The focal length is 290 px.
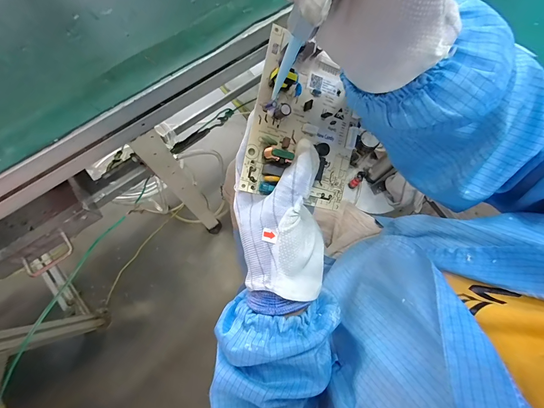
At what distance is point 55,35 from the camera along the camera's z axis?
35.0cm

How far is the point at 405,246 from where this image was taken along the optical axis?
0.282 metres

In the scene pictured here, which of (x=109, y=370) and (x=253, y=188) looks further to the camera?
(x=109, y=370)

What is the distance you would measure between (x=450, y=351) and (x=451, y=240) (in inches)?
4.58

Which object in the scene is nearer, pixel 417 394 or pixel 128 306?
pixel 417 394

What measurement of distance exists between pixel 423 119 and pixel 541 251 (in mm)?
115

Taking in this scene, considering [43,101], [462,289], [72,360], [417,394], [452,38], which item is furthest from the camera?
[72,360]

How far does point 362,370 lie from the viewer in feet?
0.714

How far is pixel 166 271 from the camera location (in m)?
1.074

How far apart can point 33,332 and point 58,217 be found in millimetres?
412

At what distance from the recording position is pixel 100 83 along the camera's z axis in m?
0.327

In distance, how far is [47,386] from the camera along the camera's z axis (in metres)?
1.010

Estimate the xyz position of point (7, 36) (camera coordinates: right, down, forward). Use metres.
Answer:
(-0.308, -0.196, 0.347)

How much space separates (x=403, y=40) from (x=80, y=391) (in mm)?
1413

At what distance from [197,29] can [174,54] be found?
46 millimetres

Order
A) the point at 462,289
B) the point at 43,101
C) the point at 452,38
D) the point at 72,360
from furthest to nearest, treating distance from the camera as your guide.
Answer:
the point at 72,360
the point at 43,101
the point at 462,289
the point at 452,38

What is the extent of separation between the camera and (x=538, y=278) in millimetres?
189

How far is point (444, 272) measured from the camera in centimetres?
24.5

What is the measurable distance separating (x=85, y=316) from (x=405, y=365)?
3.083 ft

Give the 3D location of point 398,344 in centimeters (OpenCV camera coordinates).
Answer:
(9.5, 10.6, 21.5)

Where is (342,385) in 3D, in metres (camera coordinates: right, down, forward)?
(0.058, 0.148, 0.233)

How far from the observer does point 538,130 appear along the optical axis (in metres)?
0.221
